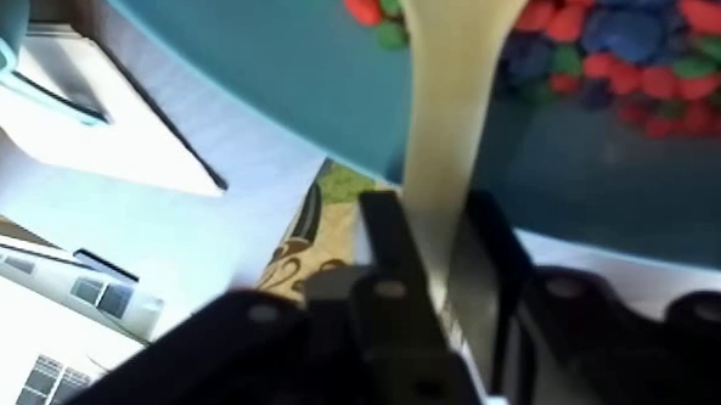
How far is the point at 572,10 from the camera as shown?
14.6 cm

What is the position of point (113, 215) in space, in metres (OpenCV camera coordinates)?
(-0.152, 0.008, 0.535)

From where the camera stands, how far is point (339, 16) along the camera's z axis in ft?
0.558

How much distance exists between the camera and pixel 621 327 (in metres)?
0.124

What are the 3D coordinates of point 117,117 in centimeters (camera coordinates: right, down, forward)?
(-10.9, -3.8, 39.0)

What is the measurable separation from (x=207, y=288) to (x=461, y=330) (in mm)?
469

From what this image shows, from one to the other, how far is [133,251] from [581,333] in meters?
0.510

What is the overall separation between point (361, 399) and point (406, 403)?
0.015 metres

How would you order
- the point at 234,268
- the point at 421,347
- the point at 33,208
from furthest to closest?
1. the point at 33,208
2. the point at 234,268
3. the point at 421,347

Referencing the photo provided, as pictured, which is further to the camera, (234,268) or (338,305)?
(234,268)

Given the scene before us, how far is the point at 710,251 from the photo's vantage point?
0.527 ft

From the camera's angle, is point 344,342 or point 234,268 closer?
point 344,342

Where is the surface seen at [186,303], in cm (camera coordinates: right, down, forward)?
(-13.5, 7.8, 68.1)

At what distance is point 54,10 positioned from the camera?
1.062ft

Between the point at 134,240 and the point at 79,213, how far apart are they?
0.128 feet

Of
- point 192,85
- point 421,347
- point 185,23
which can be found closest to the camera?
point 421,347

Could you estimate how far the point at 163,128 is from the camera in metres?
0.384

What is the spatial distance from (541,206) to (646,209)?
1.8cm

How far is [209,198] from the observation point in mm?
450

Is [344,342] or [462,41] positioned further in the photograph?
[462,41]

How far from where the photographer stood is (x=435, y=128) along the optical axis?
155 millimetres

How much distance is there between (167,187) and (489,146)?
31.1 centimetres

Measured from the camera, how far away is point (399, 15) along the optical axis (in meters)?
0.168
